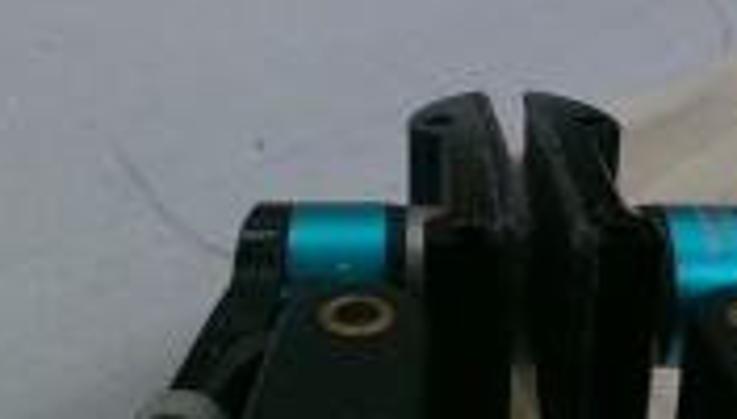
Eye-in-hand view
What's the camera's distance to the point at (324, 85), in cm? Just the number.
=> 17.8
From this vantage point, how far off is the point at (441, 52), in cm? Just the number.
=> 19.0
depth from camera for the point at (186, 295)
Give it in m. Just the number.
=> 0.147
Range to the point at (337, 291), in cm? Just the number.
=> 7.5
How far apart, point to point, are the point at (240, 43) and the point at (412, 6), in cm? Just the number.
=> 4.0
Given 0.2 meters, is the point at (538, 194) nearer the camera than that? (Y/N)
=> Y
